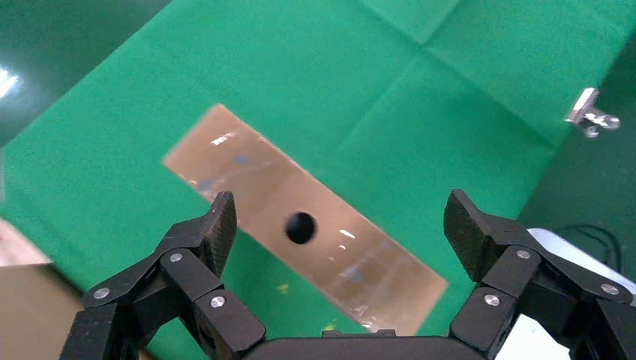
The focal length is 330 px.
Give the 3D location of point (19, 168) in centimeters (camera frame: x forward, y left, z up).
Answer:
(40.8, 37.7, 2.0)

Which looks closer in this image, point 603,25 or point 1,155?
point 1,155

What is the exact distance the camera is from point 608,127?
0.527 metres

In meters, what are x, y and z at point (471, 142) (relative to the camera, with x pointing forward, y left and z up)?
(0.497, -0.233, 0.064)

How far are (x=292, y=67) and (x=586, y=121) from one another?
0.487 m

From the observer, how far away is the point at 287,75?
1.567 ft

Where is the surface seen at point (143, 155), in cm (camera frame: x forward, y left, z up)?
(43.1, 23.3, 3.8)

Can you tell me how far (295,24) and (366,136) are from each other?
0.671 feet

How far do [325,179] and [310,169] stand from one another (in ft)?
0.082

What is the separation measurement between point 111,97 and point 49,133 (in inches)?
3.50

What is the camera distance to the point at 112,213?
0.415 m

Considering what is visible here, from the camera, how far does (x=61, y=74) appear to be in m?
0.440

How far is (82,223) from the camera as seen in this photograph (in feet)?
1.339

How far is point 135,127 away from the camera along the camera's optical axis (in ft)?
1.428

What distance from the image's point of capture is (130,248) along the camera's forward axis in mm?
412

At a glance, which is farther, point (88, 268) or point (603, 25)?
point (603, 25)

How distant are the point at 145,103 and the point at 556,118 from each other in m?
0.629

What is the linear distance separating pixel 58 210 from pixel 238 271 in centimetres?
23.9

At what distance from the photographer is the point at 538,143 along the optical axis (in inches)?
20.18

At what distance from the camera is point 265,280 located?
1.395 ft
